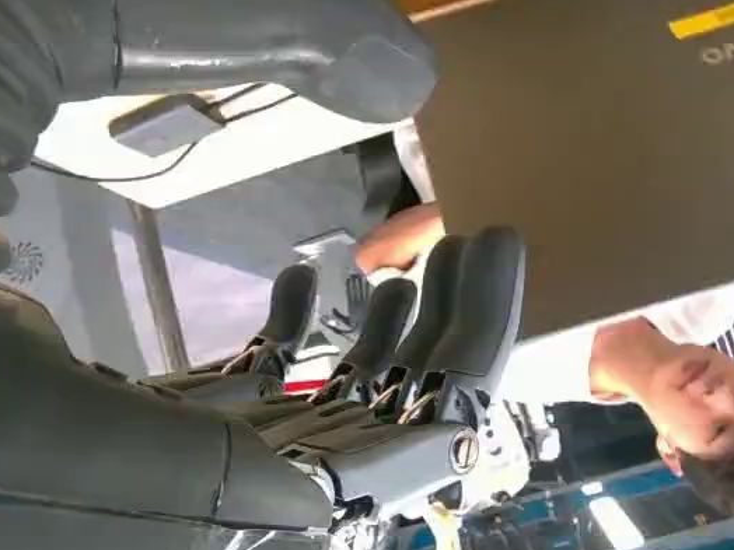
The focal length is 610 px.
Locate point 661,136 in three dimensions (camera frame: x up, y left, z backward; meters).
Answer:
(0.065, -0.139, -0.274)

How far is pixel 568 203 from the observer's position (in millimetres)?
273

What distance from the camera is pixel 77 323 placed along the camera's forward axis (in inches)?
52.62

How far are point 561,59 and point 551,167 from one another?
0.067 meters

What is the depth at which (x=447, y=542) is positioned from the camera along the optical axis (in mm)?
1970

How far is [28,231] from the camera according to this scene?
1.402 meters

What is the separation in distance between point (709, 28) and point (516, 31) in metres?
0.097

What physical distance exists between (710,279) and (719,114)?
0.086 m

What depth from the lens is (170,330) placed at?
1.963m

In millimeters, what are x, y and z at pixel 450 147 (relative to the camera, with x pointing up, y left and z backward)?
(64, -42, -304)

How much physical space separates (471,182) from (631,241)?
0.080 metres

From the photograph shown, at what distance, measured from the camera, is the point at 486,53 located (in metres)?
0.324

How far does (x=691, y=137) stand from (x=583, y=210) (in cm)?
6.2

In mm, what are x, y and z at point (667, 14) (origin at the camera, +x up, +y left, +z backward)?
(135, -155, -302)

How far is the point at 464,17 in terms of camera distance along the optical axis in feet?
1.122

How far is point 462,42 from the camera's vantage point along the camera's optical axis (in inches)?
13.10

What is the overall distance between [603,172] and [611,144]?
0.053 ft

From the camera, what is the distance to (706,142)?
0.267 metres
